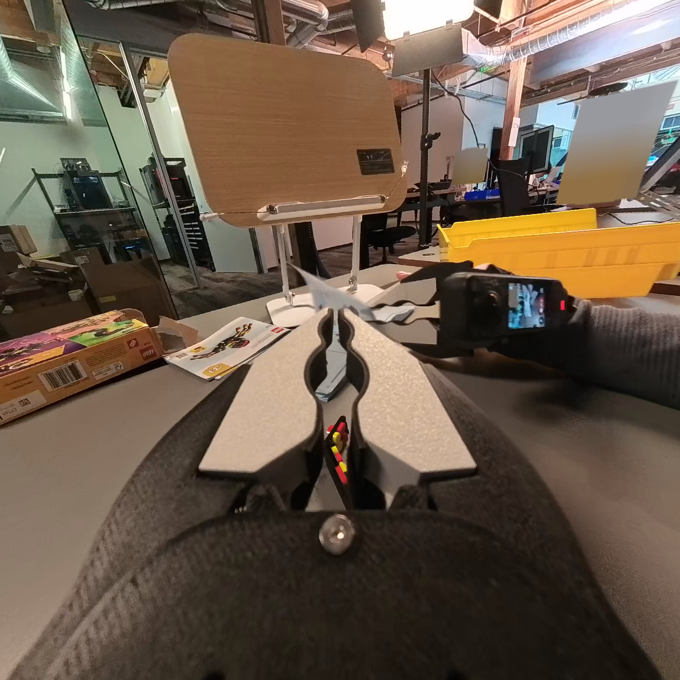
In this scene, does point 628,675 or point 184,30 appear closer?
point 628,675

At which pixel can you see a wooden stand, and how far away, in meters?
(283, 128), 0.411 meters

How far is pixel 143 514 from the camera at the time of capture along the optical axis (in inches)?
2.21

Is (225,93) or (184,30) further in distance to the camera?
(184,30)

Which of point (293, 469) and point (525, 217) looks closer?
point (293, 469)

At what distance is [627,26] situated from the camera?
4052 mm

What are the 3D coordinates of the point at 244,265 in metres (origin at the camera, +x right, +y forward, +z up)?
(-1.462, 4.385, 1.151)

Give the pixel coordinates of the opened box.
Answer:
[70,353]

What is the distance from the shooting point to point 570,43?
4466 millimetres

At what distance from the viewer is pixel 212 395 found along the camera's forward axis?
8.4cm

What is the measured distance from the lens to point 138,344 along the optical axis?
1.133 ft

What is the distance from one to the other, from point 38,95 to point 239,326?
530.3cm

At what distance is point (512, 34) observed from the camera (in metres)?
4.656

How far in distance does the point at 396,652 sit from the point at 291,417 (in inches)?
1.92

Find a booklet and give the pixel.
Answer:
[228, 347]

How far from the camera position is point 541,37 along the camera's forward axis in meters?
4.259

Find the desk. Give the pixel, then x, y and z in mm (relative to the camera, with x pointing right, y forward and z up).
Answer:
(92,460), at (-194, 223, -94)

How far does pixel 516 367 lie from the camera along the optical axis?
28.9 cm

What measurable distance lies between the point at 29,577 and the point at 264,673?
0.688 ft

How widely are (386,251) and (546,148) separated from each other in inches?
65.97

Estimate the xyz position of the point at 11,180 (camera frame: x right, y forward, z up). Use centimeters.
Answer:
(-378.5, 328.7, 183.8)
